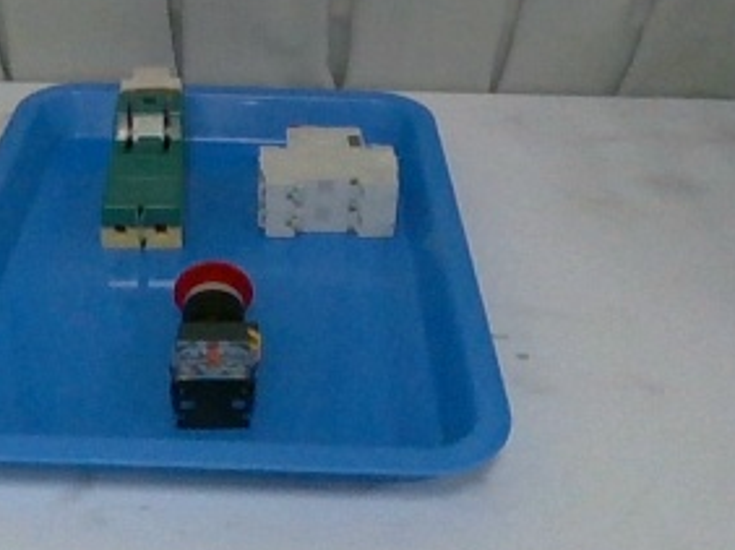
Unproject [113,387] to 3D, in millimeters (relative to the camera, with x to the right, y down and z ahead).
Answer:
(-118, 52, 480)

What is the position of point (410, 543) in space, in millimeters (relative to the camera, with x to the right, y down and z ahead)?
(16, 106, 428)

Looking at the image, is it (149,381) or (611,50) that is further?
(611,50)

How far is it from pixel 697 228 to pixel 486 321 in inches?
7.77

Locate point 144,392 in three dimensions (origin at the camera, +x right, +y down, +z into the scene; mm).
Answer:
(-104, 54, 481)

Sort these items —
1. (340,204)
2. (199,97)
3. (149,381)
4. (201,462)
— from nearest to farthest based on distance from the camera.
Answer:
(201,462) < (149,381) < (340,204) < (199,97)

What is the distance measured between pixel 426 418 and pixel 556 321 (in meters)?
0.104

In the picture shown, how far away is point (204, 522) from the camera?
42.5 centimetres

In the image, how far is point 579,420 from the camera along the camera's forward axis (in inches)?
19.44

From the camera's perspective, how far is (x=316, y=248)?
58.4 centimetres

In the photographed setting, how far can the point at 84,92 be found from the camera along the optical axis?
0.648 metres

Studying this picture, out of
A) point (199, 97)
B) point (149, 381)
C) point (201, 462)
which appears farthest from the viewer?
point (199, 97)

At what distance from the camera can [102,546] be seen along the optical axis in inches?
16.14

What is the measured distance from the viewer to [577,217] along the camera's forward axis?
2.078 feet

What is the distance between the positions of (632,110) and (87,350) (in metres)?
0.438

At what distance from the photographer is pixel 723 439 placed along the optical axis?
0.492 m

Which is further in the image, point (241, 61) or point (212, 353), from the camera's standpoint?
point (241, 61)

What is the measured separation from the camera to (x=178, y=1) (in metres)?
0.685

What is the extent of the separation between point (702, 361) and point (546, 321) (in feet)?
0.249

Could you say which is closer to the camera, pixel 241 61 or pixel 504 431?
pixel 504 431

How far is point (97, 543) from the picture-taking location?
0.411 m

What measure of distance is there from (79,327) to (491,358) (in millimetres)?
201

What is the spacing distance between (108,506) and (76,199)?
236 millimetres
